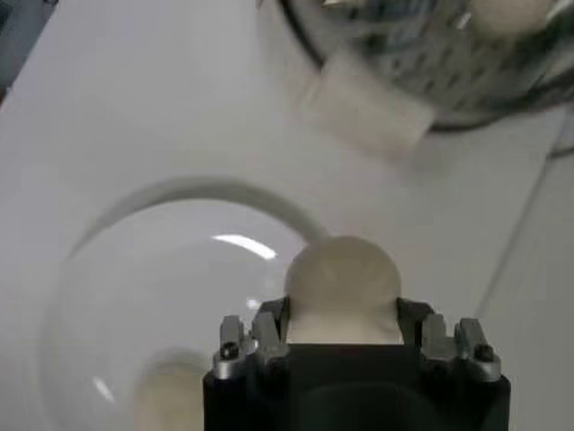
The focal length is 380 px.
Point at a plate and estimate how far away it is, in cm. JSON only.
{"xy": [186, 264], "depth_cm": 42.8}
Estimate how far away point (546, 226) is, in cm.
50.5
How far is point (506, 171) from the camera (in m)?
0.528
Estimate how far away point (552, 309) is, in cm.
49.9
